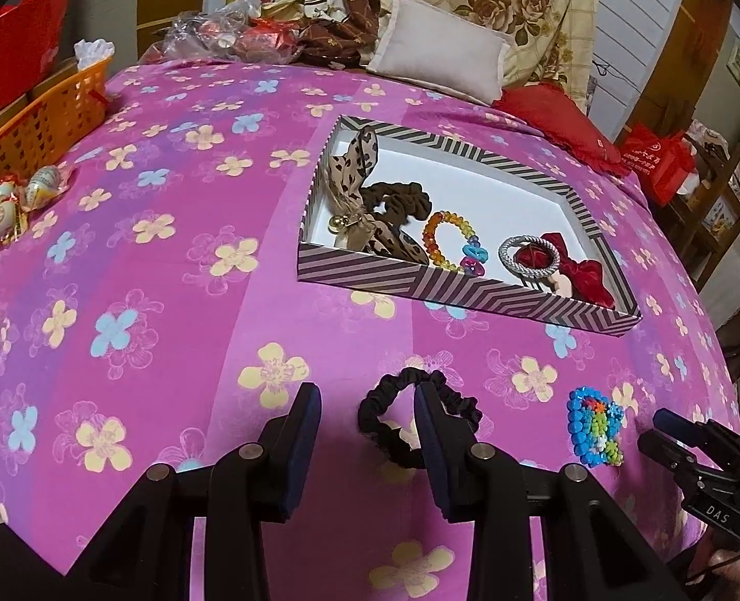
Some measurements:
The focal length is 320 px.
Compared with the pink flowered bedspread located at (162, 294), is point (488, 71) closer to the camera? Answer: No.
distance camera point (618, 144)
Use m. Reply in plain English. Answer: In camera coordinates, point (618, 144) has a depth of 0.946 m.
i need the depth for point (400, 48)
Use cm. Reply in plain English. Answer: From where the picture was taken, point (400, 48) is about 69.9 cm away.
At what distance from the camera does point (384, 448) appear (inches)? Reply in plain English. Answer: From the viewpoint of this photo, point (384, 448) is 6.4 in away.
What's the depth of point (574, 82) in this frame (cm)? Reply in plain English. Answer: From where the picture was taken, point (574, 82) is about 71.6 cm away.
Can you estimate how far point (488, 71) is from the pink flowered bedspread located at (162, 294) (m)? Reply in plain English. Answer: The actual distance between the pink flowered bedspread located at (162, 294) and point (488, 71) is close to 1.010 m.
